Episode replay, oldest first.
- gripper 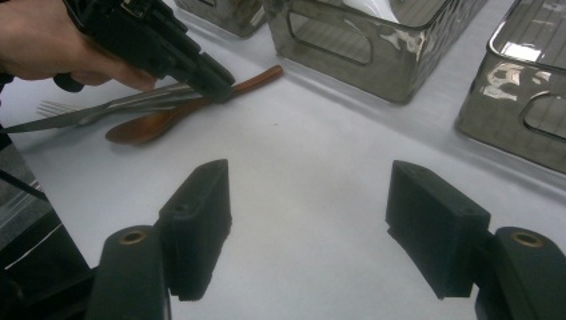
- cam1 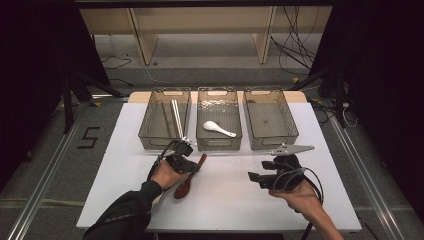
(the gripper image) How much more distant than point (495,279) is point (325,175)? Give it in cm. 16.9 cm
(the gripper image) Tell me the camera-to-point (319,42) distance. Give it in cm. 30.0 cm
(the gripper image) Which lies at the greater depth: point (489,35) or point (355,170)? point (489,35)
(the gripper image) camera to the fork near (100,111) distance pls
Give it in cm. 30.7 cm
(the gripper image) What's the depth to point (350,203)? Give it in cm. 21.4 cm
